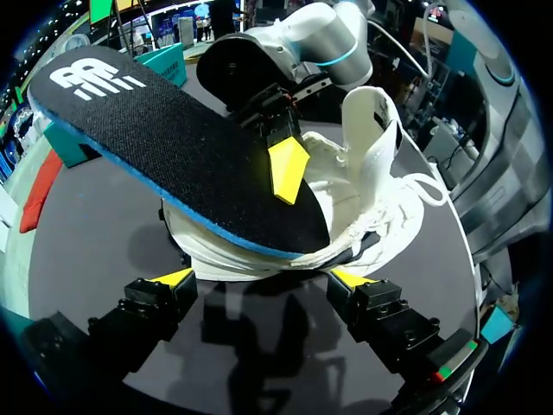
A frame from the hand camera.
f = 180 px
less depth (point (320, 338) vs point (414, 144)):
point (320, 338)
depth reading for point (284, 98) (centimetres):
13.3
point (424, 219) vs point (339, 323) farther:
point (424, 219)
